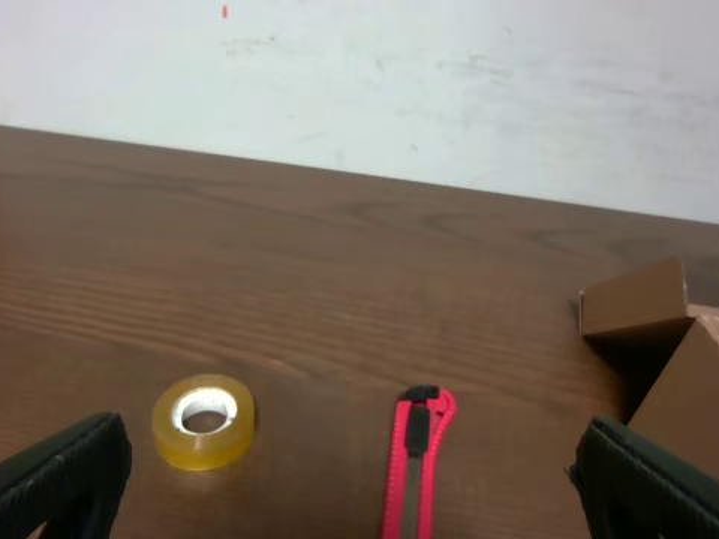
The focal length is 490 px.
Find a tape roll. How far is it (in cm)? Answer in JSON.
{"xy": [190, 449], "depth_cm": 25.8}
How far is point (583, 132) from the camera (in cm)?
54.7
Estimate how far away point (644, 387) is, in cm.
35.1
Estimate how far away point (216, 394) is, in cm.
28.8
